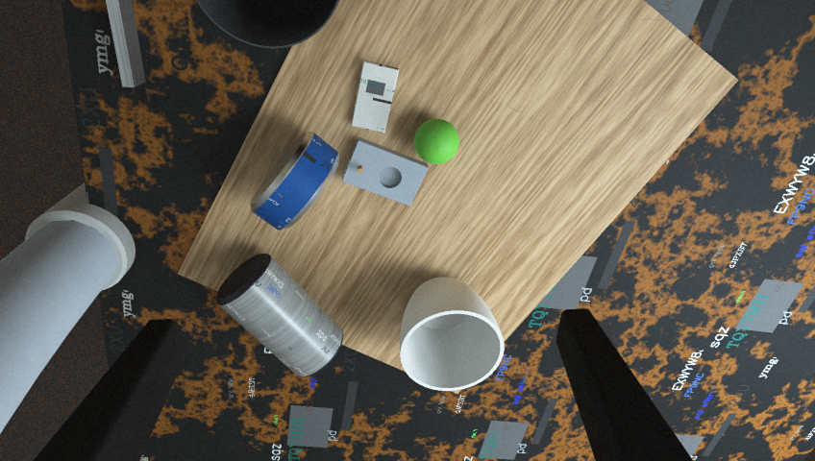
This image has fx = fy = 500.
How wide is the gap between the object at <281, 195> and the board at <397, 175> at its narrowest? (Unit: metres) Around 0.016 m
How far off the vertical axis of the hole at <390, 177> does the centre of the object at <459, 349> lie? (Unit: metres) Around 0.165 m
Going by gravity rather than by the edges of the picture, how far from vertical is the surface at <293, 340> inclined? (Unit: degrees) Around 75°
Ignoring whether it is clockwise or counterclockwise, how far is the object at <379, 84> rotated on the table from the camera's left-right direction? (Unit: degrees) Around 76°
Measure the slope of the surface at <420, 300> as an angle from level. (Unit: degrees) Around 80°
